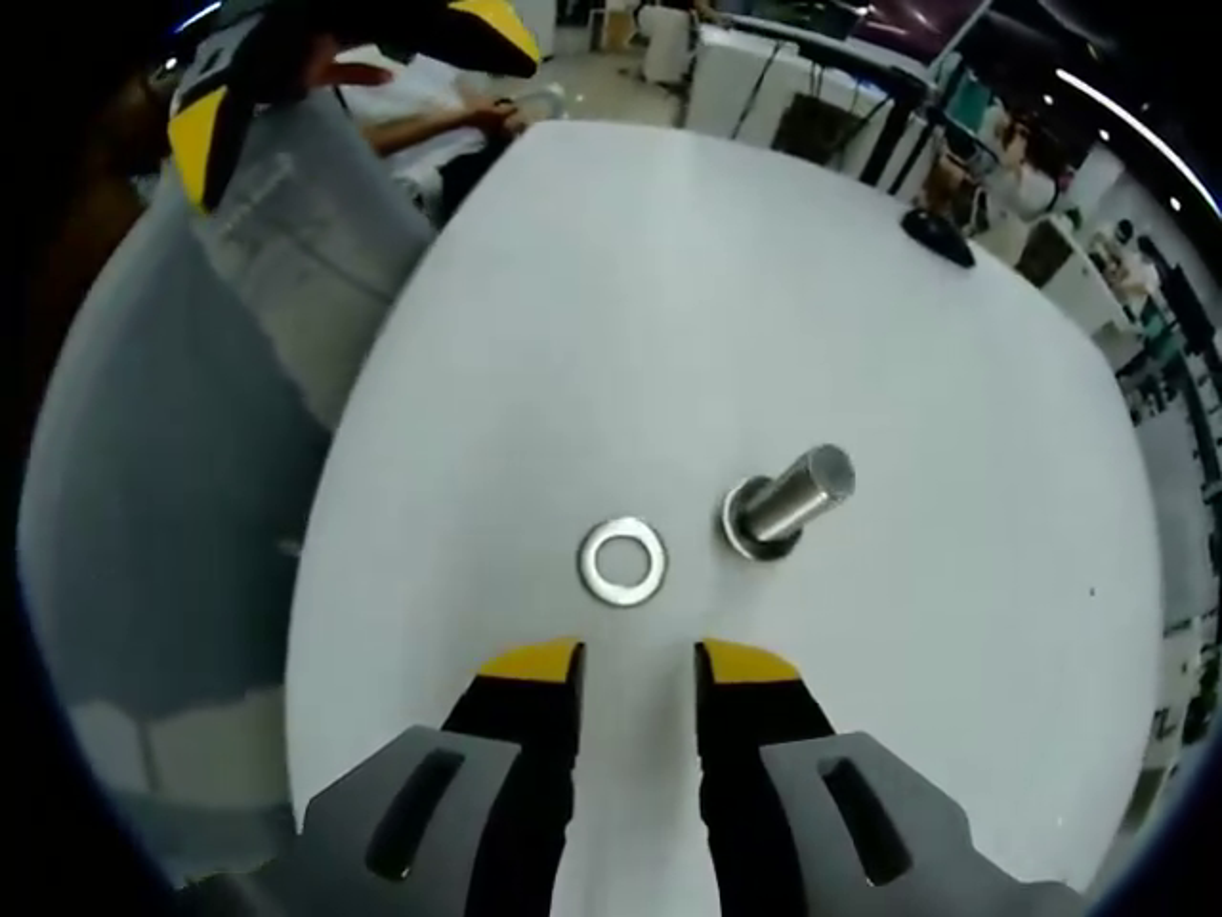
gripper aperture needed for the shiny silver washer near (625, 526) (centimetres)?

3.5 centimetres wide.

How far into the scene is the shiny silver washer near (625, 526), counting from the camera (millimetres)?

163 millimetres or so.

